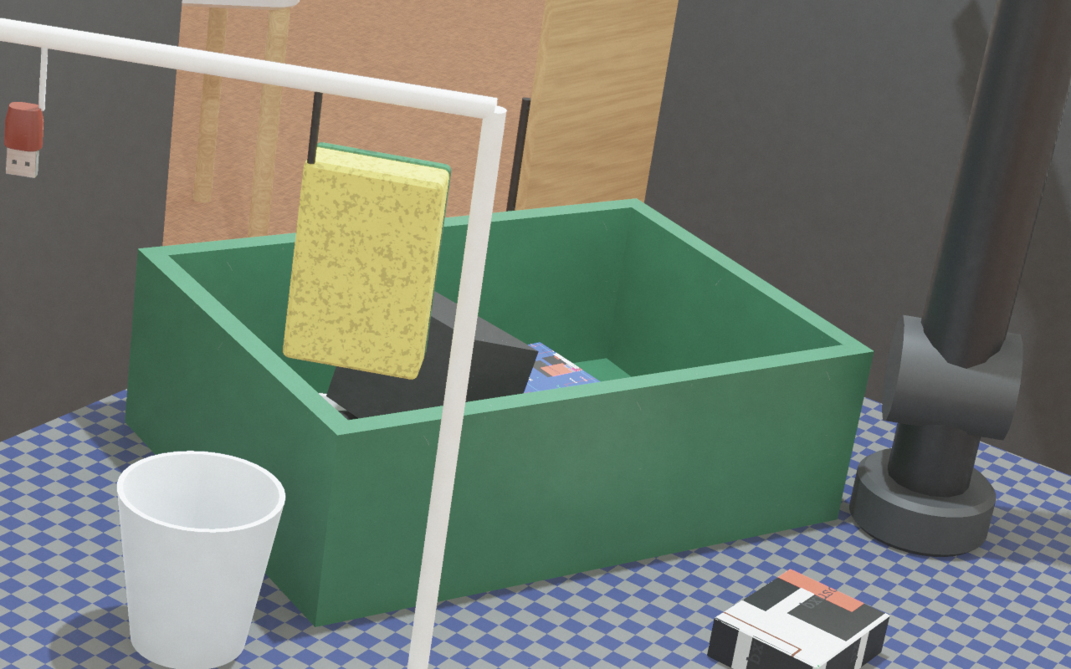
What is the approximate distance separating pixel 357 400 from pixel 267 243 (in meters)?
0.127

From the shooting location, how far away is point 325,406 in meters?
1.260

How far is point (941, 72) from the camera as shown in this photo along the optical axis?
190.1cm

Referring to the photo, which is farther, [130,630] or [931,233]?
[931,233]

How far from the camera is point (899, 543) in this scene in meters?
1.453

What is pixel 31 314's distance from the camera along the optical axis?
6.261ft

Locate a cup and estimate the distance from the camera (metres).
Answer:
(191, 568), 1.187 metres

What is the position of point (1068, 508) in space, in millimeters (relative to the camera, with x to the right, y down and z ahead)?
(357, 117, 1547)

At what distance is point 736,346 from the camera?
5.020 feet

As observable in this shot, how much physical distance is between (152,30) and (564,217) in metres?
0.507

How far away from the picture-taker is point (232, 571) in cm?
119.6

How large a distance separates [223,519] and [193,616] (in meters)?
0.073

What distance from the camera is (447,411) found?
0.956 metres

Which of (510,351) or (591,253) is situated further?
(591,253)

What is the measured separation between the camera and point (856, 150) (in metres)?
1.963

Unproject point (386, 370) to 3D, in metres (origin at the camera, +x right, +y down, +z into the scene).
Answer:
(-0.061, 0.015, 0.952)

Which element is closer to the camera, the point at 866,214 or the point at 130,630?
the point at 130,630

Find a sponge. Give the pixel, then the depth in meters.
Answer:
(366, 260), 0.934 meters

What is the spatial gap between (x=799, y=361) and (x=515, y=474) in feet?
0.673
